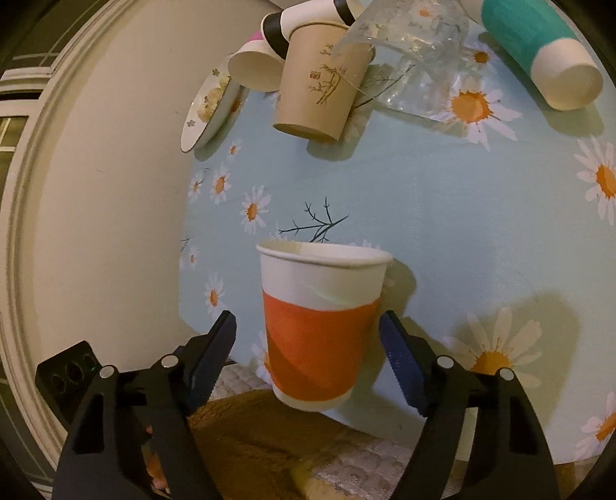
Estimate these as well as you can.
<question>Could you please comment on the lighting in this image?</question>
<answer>The lighting is rather dim and warm, with soft shadows on the surface.</answer>
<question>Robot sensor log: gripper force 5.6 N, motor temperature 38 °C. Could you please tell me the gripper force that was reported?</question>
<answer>The reported gripper force is 5.6 N.</answer>
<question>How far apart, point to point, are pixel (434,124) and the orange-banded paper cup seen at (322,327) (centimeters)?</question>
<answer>about 14.0 centimetres</answer>
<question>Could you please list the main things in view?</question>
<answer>Paper cups, clear plastic item, dish, daisy-patterned cloth, black gripper</answer>
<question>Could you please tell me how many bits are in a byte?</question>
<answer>Eight bits</answer>
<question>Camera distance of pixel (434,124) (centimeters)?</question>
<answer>about 11.8 centimetres</answer>
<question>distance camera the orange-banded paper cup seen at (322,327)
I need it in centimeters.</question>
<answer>about 9.9 centimetres</answer>
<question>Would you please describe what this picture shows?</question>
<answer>A black gripper's two fingers are on either side of a white and orange paper cup on a light blue daisy-patterned surface, with more cups, a dish and a clear plastic item further back.</answer>
